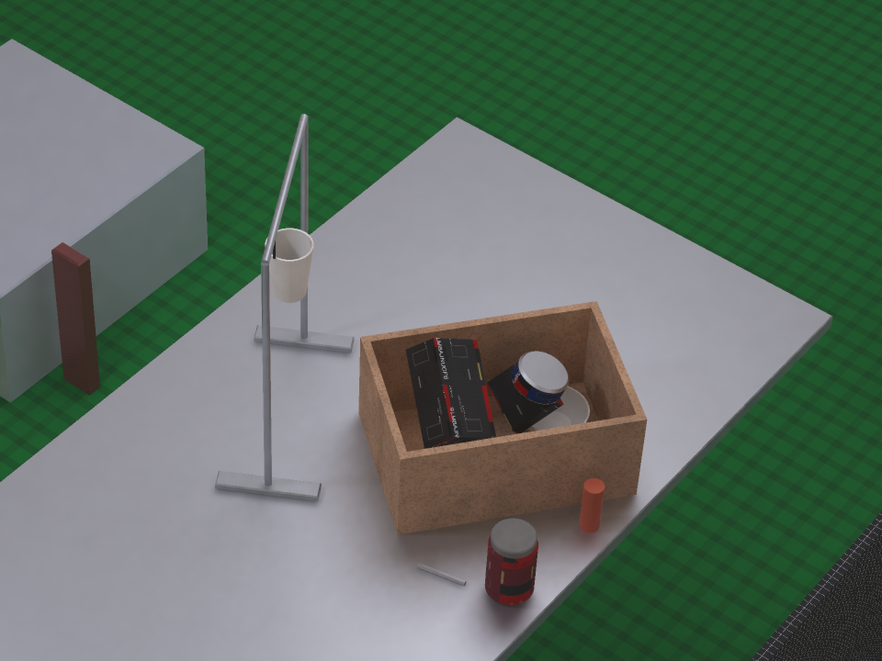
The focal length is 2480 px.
Question: depth of the spot at pixel (356, 525)
[feet] Leave out the unit.
Answer: 12.3

Question: Tell me the distance from the viewpoint to the box seen at (450, 391). [feet] Leave out the unit.
Answer: 12.1

Question: The cylinder seen at (592, 505) or the spot at pixel (804, 361): which one is farther away from the camera?
Answer: spot at pixel (804, 361)

Question: What's the length of the vector from the jar seen at (512, 562) to the box seen at (450, 391)? [feet] Leave out the unit.
Answer: 0.9

